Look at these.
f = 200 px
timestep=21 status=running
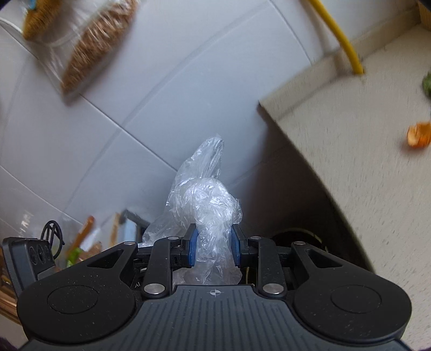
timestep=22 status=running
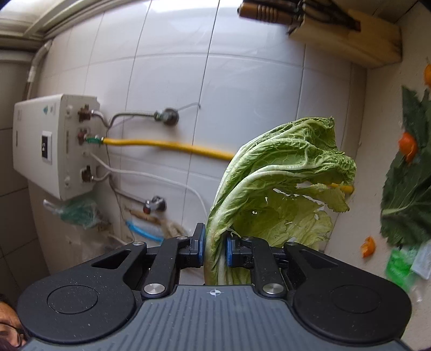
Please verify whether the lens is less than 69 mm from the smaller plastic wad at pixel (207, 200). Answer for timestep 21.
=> No
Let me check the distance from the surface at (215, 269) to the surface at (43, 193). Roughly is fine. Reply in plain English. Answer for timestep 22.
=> The distance separating the surface at (215, 269) and the surface at (43, 193) is roughly 761 mm.
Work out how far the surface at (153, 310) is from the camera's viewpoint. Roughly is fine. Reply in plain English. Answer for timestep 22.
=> The z-distance from the camera to the surface at (153, 310) is 47 mm.
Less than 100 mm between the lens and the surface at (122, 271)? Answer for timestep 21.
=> Yes
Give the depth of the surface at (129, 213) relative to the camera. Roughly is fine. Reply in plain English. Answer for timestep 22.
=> The surface at (129, 213) is at a depth of 625 mm.
